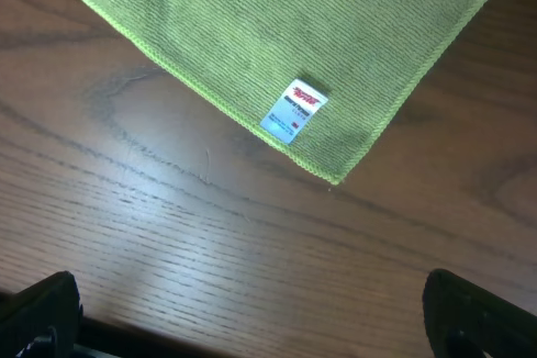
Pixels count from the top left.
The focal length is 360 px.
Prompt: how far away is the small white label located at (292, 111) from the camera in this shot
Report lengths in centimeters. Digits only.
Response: 20.6

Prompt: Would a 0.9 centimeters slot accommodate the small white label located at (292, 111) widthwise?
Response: No

